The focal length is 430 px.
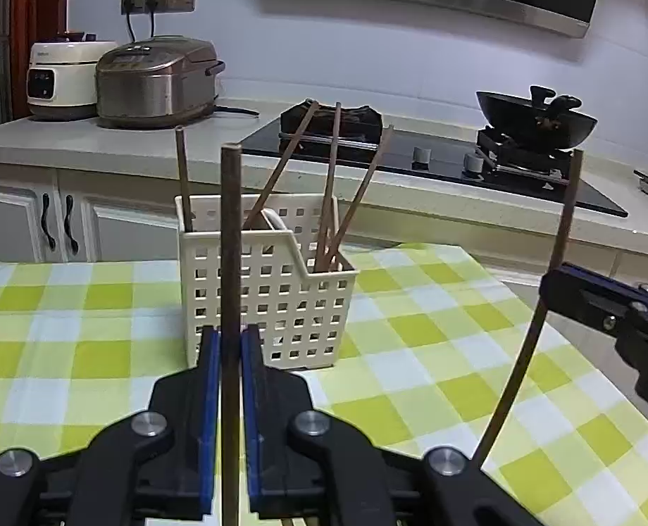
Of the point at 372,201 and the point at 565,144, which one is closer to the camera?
the point at 372,201

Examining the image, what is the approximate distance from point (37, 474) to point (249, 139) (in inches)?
32.59

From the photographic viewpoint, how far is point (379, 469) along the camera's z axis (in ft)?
0.238

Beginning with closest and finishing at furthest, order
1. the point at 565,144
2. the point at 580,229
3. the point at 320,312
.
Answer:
the point at 320,312 < the point at 580,229 < the point at 565,144

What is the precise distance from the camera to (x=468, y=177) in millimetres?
754

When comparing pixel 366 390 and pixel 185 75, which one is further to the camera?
pixel 185 75

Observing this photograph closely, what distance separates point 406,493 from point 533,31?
1.332 m

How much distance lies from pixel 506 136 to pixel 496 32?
0.433 metres

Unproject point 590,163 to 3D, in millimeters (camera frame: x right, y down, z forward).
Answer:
(849, -280, 1147)

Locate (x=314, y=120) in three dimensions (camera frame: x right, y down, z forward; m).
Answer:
(-0.013, -0.295, 0.871)

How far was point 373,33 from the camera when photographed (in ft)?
3.588

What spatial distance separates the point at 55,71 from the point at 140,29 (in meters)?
0.364

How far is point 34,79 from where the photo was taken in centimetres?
89.6

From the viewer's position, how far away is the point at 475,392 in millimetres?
406

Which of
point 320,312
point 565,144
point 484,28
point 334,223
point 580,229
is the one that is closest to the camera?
point 320,312

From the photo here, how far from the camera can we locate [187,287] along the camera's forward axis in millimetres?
320

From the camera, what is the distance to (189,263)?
311 millimetres

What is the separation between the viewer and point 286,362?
1.292 ft

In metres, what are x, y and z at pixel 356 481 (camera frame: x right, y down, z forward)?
(0.007, 0.038, 0.069)

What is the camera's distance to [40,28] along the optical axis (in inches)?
42.69

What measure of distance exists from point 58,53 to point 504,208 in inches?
43.21

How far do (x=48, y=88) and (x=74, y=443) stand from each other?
3.328ft

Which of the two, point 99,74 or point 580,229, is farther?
point 99,74
